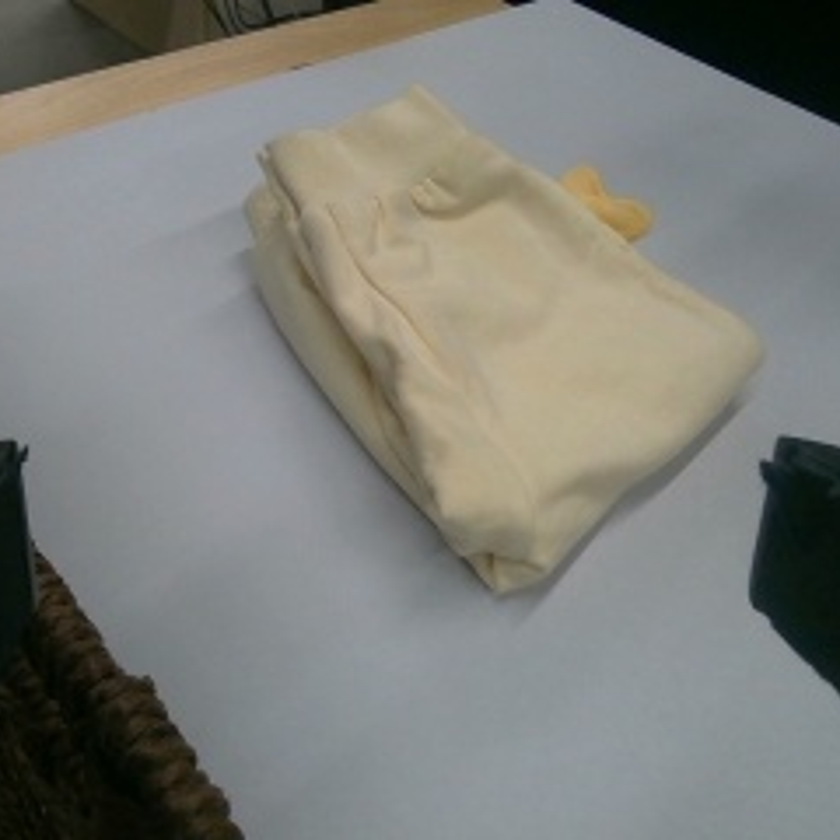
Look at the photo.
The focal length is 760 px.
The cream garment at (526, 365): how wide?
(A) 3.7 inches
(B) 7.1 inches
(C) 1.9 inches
(B)
